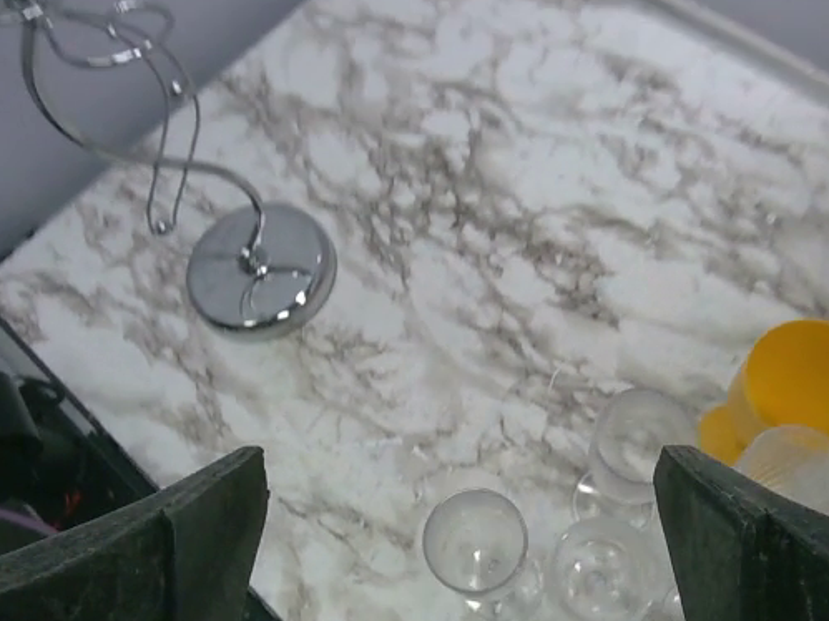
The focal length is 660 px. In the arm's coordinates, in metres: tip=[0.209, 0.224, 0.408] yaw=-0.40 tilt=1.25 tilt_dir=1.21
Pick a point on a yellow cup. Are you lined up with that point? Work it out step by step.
Yellow cup: pixel (811, 374)
Spot straight below the gripper: (526, 576)
Gap right in the picture ≈ 0.189 m
Gap up in the picture ≈ 0.112 m
Picture right, in the arm's axes = (cos(yaw), sin(yaw)) = (cos(-0.40), sin(-0.40)) = (0.921, -0.389)
Picture up, in the arm's axes = (-sin(yaw), cos(yaw)) = (0.389, 0.921)
Move = gap right · picture right + gap up · picture up = 0.189 · (0.921, -0.389) + 0.112 · (0.389, 0.921) = (0.218, 0.030) m
New position = tip + move = (0.209, 0.224) + (0.218, 0.030) = (0.427, 0.254) m
Distance to move = √(0.218² + 0.030²) = 0.220 m
Lined up (within 0.02 m)? 0.220 ≥ 0.02, so no
